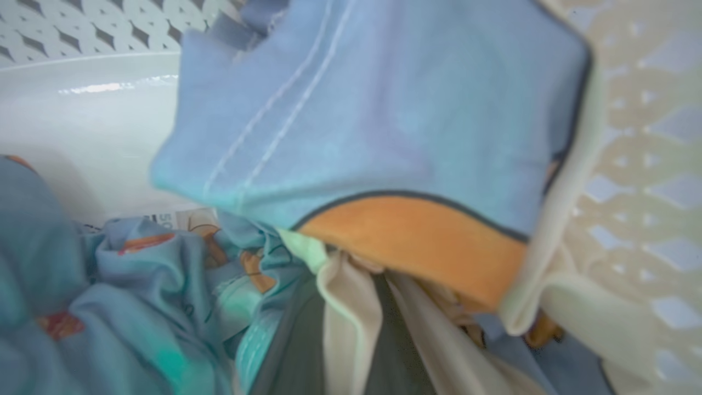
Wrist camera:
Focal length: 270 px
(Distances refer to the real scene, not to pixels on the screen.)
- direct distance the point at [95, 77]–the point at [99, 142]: 31 mm
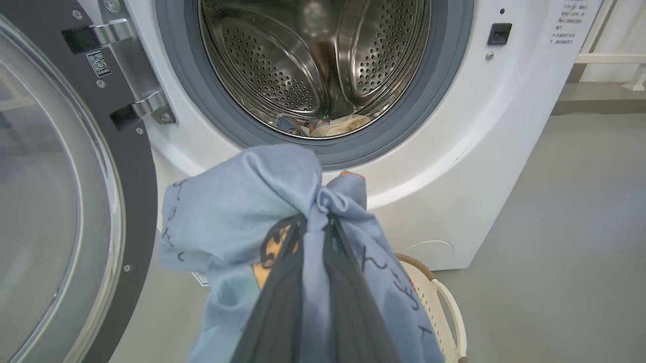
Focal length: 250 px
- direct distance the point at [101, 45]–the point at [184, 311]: 487 mm
